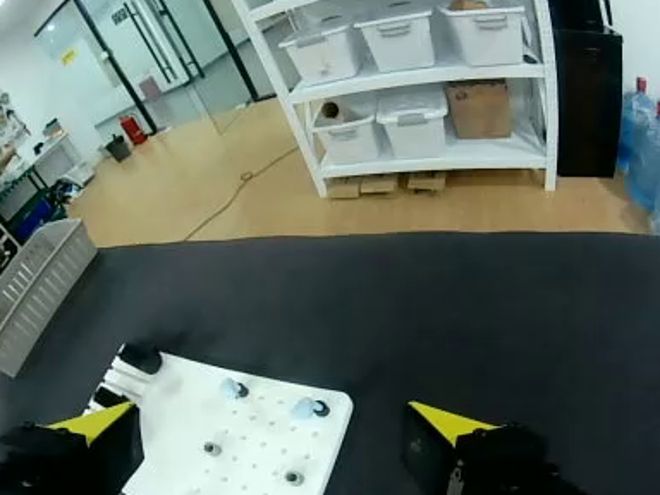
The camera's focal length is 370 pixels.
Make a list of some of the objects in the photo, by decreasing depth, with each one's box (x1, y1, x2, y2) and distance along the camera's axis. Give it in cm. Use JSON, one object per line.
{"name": "black trash can", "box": [105, 134, 131, 163], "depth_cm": 377.0}
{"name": "white storage bin", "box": [313, 105, 383, 165], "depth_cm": 152.4}
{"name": "white storage bin", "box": [376, 84, 447, 160], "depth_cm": 133.1}
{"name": "brown cardboard box", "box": [447, 79, 512, 139], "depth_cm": 129.7}
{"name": "white metal shelf", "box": [321, 124, 547, 179], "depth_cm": 127.4}
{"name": "white storage bin", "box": [278, 15, 361, 82], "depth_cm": 123.2}
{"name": "white metal shelf", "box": [289, 53, 545, 103], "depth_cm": 108.7}
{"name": "white storage bin", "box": [356, 2, 435, 72], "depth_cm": 107.9}

